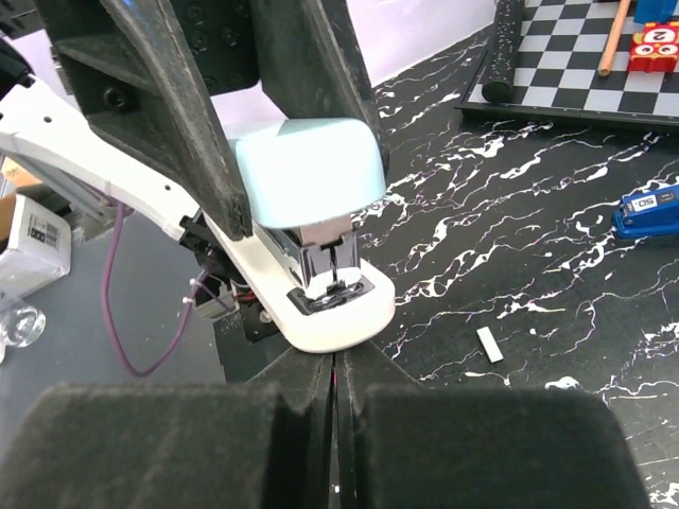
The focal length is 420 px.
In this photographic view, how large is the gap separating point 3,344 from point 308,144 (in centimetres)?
79.7

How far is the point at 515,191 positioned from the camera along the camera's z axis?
0.50m

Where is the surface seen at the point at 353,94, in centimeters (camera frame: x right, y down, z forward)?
(0.3, -3.8, 9.5)

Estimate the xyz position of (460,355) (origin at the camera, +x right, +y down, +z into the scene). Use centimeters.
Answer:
(12.3, 9.9, 42.3)

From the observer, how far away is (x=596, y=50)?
543mm

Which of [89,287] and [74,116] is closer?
[74,116]

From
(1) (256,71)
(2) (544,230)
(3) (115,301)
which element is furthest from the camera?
(3) (115,301)

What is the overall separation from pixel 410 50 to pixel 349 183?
2.383 ft

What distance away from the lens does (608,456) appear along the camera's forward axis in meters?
0.03

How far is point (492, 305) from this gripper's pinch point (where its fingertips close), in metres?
0.33

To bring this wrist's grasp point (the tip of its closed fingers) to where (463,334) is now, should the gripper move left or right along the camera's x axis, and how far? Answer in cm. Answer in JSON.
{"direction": "right", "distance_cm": 13.0}

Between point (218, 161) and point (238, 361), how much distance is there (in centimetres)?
46.0

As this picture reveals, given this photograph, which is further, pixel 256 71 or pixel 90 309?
pixel 90 309

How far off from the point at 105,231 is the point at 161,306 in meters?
0.25

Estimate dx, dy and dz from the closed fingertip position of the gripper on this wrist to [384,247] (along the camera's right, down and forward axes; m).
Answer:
(0.057, -0.034, 0.373)

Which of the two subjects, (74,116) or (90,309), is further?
(90,309)

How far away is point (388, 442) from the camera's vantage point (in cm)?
3.1

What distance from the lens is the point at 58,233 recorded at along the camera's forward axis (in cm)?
73.5

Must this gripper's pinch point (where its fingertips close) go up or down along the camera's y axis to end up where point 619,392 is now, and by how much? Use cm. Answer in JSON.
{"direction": "down", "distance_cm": 9.8}

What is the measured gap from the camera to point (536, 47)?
0.58m

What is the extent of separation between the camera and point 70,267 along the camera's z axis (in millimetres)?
722

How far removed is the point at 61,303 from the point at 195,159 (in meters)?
0.74

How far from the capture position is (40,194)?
2.604 feet

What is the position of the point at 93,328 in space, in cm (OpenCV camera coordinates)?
(-37.3, 10.5, 62.6)

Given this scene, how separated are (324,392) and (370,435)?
4.2cm

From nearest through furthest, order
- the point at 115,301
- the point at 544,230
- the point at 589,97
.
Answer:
the point at 544,230 → the point at 589,97 → the point at 115,301

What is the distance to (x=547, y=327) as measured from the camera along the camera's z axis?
1.342 ft
